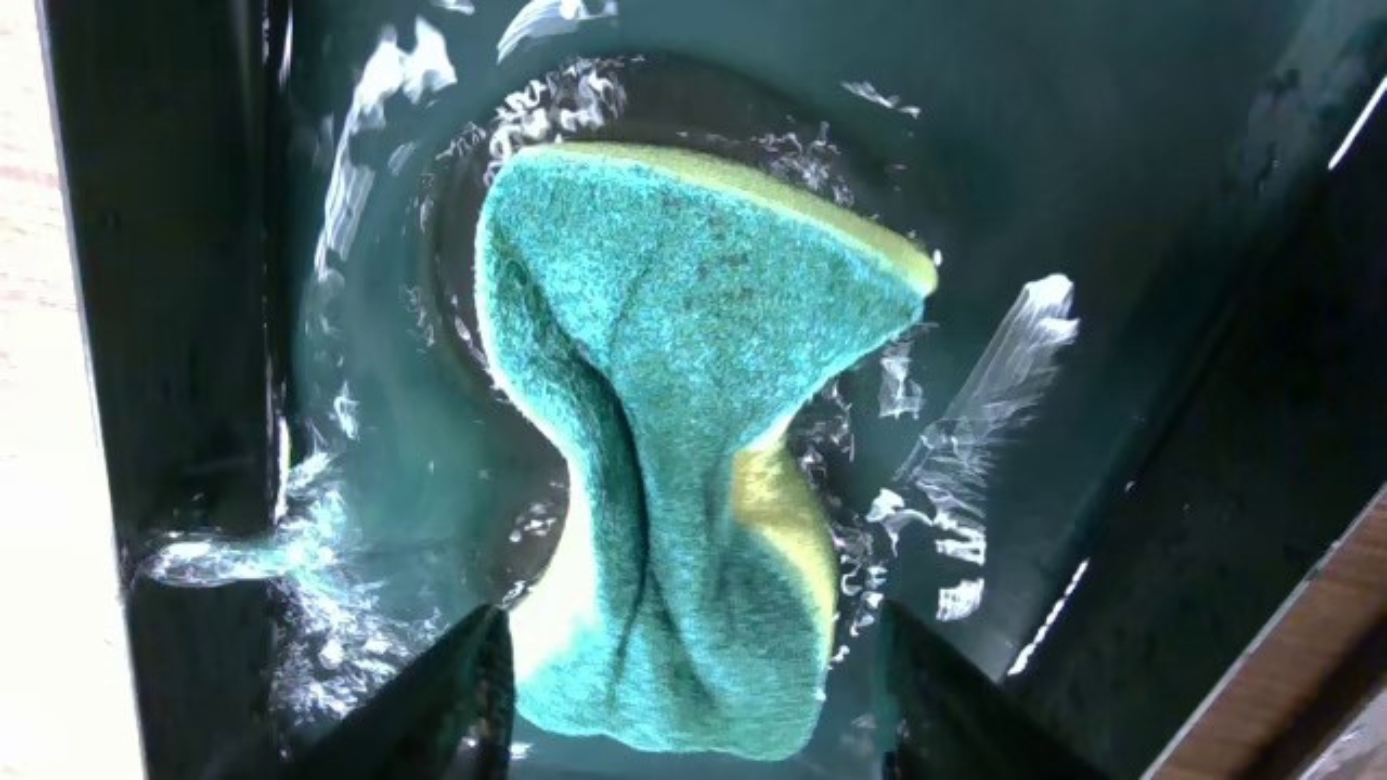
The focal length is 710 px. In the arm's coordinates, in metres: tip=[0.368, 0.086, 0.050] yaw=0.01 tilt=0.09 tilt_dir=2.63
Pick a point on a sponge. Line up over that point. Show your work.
Sponge: pixel (690, 289)
Going straight down, the gripper lands at: (699, 540)
Gap right in the picture ~ -0.002 m
Gap up in the picture ~ 0.043 m
Picture right, in the arm's axes = (cos(yaw), sin(yaw)) = (cos(0.01), sin(0.01)) = (1.000, 0.010)
Picture up, in the arm's axes = (-sin(yaw), cos(yaw)) = (-0.010, 1.000)
Move = gap right * picture right + gap up * picture up = -0.002 * (1.000, 0.010) + 0.043 * (-0.010, 1.000) = (-0.002, 0.043) m
New position = tip + move = (0.368, 0.086) + (-0.002, 0.043) = (0.366, 0.129) m
Distance to move = sqrt((-0.002)**2 + 0.043**2) = 0.043 m
Lined up before moving (within 0.02 m)? 0.043 >= 0.02, so no
